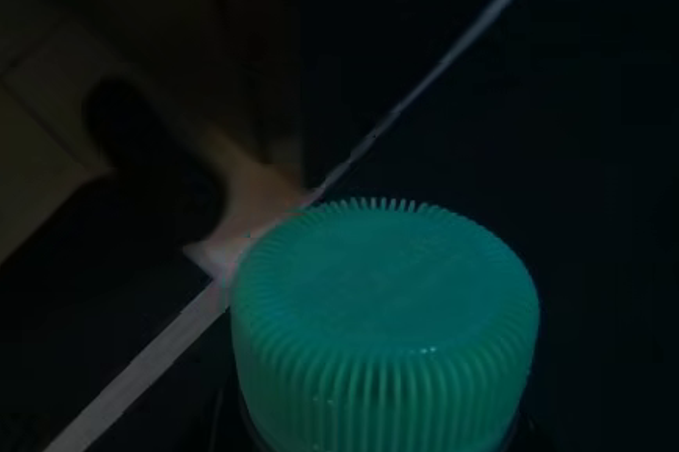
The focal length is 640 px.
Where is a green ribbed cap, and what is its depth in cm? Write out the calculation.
Position in the image: (385, 315)
Edges: (235, 346), (532, 346)
Apparent size = 532 - 235 = 297 px
Physical size ≈ 3.2 cm
Depth = focal length * physical size / apparent size = 640 * 3.2 / 297 = 6.9 cm
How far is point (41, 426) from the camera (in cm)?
51.8
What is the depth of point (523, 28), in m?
0.550
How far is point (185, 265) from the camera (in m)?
0.555
